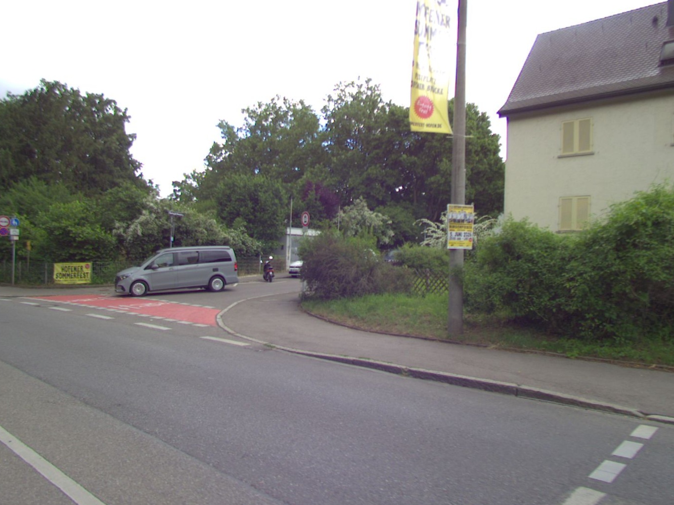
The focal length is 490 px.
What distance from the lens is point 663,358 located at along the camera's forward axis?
7.49m

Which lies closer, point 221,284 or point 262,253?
point 221,284

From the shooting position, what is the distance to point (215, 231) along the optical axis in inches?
1071

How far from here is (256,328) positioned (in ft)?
40.3

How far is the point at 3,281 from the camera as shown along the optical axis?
26.9 meters

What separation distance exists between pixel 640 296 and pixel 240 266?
53.5 feet

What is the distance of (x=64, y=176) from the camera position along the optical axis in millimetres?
32499

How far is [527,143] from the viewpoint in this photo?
67.4 feet

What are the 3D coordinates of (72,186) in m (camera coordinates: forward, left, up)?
(33.35, 18.33, 4.45)

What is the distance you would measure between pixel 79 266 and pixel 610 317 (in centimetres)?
2374

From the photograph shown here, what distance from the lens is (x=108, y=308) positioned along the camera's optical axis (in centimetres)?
1709

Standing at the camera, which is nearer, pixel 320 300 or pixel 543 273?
pixel 543 273

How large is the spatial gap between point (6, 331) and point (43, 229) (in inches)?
568

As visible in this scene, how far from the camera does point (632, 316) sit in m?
8.11

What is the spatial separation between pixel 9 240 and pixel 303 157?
34.6 meters

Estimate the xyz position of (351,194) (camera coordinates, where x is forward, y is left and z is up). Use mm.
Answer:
(54127, -1558, 6128)

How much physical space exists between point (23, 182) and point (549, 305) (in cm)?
3414

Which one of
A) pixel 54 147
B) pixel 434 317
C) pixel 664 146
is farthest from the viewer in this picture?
pixel 54 147

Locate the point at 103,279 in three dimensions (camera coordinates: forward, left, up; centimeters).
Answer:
(2395, 1163, -133)

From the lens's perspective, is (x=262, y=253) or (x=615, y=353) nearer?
(x=615, y=353)

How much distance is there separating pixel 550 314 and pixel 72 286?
73.2 ft

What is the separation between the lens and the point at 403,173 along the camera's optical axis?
54194mm

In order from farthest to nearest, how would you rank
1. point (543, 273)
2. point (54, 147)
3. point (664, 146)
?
point (54, 147)
point (664, 146)
point (543, 273)
